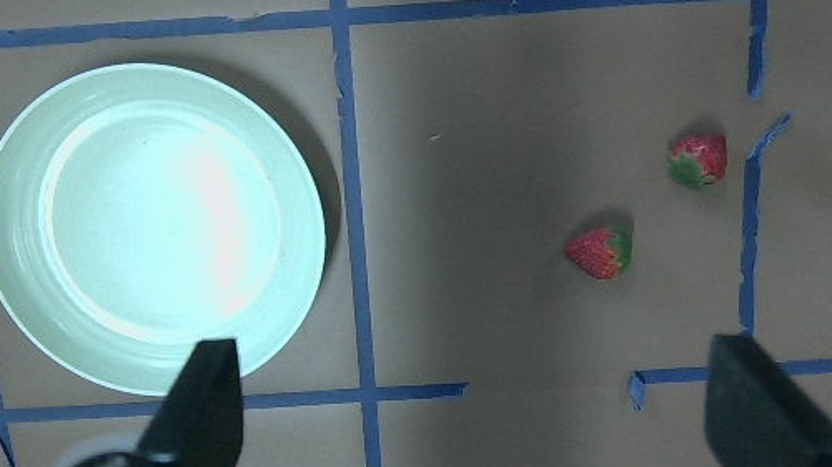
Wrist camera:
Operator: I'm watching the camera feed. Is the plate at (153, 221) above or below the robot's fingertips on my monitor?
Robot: above
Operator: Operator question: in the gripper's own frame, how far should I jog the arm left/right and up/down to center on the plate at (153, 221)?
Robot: left: 175 mm; down: 56 mm
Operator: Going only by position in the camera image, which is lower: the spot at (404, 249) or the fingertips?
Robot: the fingertips
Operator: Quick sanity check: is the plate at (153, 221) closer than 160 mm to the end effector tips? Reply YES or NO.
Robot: NO
